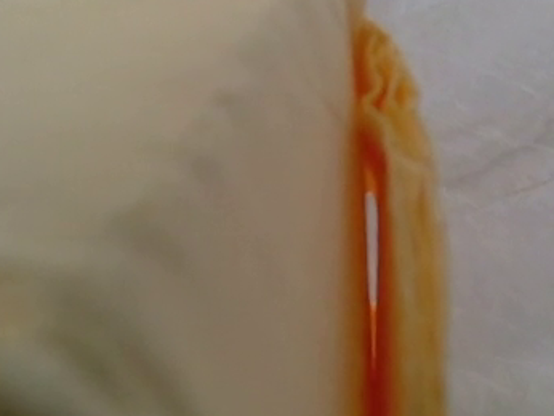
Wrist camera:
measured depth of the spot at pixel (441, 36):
0.220 m
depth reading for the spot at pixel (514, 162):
0.198 m
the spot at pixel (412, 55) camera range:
0.220 m
